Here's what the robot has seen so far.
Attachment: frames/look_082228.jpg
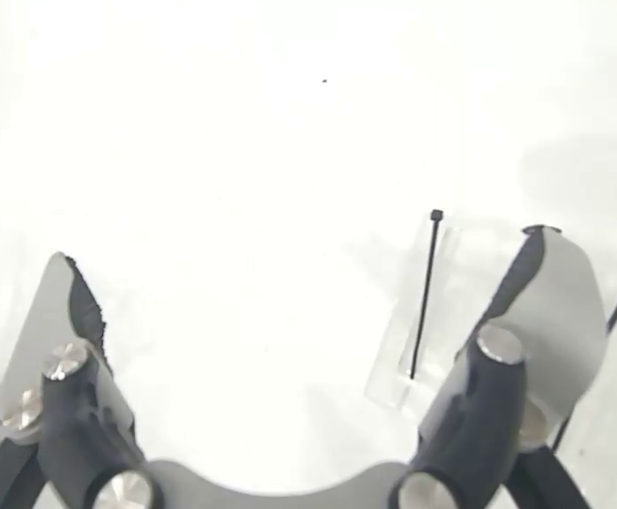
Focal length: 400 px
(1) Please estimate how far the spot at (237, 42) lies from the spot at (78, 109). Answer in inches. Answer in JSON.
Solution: {"result_in": 8.0}
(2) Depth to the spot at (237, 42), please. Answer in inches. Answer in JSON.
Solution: {"result_in": 10.8}
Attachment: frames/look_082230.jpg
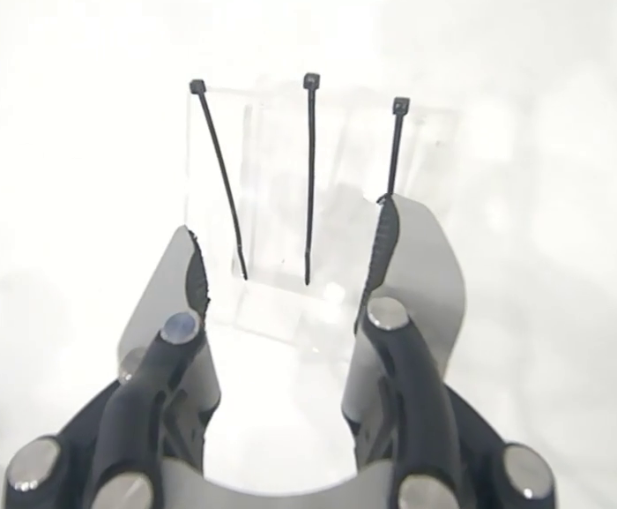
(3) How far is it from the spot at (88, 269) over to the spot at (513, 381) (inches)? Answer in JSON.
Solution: {"result_in": 9.3}
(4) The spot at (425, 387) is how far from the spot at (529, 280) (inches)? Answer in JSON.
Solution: {"result_in": 4.4}
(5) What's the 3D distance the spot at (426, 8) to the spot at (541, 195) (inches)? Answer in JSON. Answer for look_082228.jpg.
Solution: {"result_in": 4.6}
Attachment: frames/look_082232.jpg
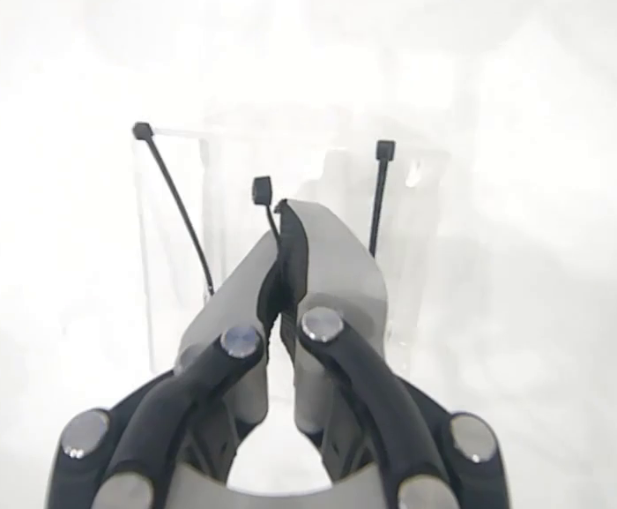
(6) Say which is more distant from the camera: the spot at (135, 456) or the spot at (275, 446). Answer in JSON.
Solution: {"result": "spot at (275, 446)"}
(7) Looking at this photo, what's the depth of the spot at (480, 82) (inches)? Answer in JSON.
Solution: {"result_in": 5.0}
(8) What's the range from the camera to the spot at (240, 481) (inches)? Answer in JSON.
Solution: {"result_in": 9.0}
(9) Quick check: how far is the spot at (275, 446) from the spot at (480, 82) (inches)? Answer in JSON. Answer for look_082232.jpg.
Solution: {"result_in": 7.6}
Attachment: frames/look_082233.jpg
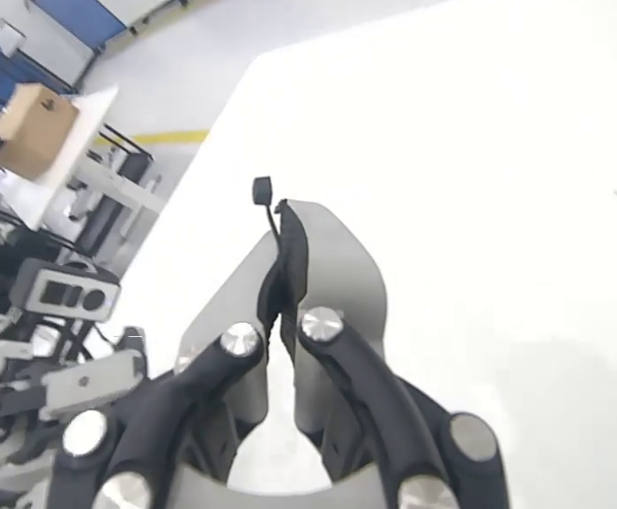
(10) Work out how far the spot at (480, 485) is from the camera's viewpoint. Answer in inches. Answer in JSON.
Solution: {"result_in": 2.6}
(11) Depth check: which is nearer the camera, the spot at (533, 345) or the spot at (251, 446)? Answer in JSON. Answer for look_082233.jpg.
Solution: {"result": "spot at (533, 345)"}
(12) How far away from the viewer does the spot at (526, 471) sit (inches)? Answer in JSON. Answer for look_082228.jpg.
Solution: {"result_in": 3.4}
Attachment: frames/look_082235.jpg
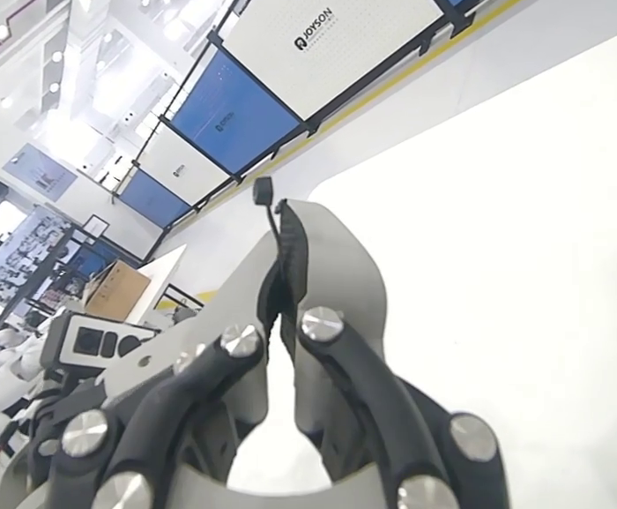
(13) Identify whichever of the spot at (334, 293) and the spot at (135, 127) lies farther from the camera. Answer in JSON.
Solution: {"result": "spot at (135, 127)"}
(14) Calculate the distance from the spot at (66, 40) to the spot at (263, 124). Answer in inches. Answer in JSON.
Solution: {"result_in": 136.0}
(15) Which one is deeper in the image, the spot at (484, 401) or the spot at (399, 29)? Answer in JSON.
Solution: {"result": "spot at (399, 29)"}
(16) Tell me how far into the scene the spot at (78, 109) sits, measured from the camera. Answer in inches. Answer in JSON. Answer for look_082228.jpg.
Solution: {"result_in": 14.8}
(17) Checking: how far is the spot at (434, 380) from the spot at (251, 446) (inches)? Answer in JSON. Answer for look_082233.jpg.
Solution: {"result_in": 6.8}
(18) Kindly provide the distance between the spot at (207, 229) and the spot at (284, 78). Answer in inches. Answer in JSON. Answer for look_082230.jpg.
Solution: {"result_in": 3.3}
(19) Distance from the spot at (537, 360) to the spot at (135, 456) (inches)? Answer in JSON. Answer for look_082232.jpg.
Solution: {"result_in": 6.2}
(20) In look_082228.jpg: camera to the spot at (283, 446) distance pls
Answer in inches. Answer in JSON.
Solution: {"result_in": 10.6}
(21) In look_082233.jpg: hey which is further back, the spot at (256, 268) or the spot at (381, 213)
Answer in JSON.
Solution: {"result": "spot at (381, 213)"}
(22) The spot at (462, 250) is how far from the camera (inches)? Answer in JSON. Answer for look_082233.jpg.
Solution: {"result_in": 11.5}
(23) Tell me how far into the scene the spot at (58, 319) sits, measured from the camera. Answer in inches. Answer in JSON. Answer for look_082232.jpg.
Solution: {"result_in": 8.5}
